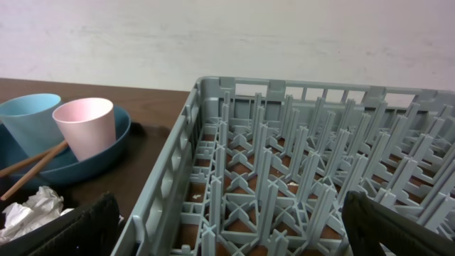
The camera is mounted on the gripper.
<question>How far are the pincers' tips from the blue plate at (65, 171)?</question>
<answer>27.4 cm</answer>
